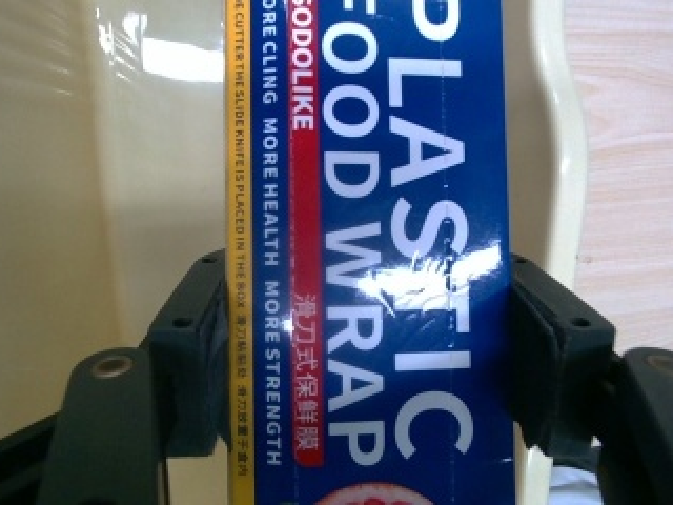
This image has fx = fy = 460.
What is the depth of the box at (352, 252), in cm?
8.5
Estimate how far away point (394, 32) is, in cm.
8.4
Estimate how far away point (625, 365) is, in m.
0.066
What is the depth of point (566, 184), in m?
0.111
